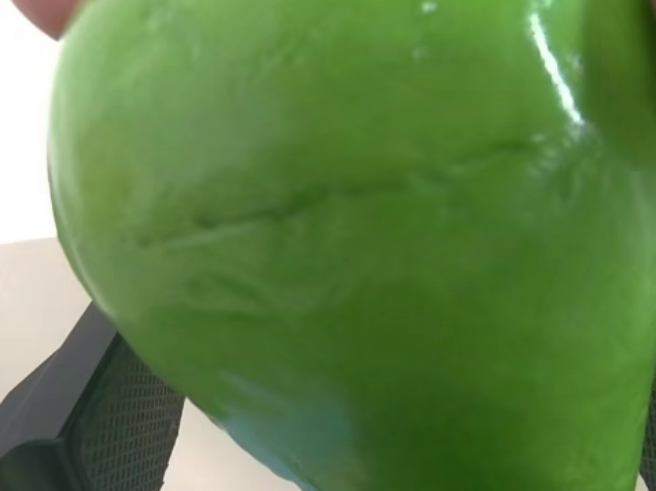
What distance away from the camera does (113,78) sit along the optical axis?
0.190 feet

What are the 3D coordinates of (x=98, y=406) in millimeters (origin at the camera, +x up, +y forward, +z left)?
(-18, 62, 26)

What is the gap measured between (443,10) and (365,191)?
0.018m

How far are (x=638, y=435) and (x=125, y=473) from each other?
6.5 cm

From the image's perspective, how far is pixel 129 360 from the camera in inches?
2.71

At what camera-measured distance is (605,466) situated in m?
0.062

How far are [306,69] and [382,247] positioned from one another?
1.9 centimetres

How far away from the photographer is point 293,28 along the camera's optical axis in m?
0.052

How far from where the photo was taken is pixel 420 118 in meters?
0.050

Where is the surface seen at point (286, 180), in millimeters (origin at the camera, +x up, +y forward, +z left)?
(6, 54, 4)

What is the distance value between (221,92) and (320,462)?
4.2 cm

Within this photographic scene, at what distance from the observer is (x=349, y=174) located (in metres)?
0.052

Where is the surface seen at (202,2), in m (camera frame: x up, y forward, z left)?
(0.025, 0.054, 0.013)

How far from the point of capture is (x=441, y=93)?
1.96 inches

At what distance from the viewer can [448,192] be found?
52mm

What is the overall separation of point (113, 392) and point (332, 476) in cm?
2.8

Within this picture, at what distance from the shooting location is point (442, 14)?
1.91 inches
